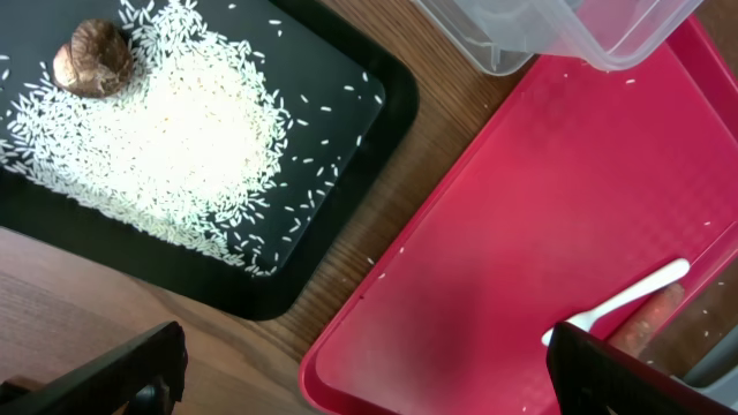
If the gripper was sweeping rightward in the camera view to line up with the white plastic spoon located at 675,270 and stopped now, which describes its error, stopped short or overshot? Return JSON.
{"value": "stopped short"}

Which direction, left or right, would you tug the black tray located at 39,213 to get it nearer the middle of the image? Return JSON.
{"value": "right"}

